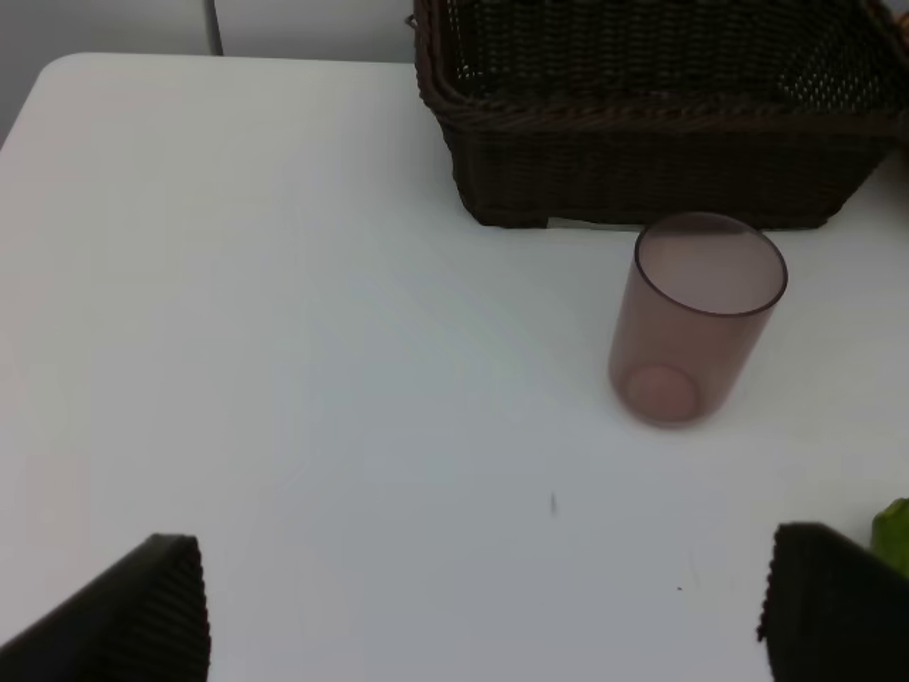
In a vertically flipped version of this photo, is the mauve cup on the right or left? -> right
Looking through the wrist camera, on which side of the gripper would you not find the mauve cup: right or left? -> left
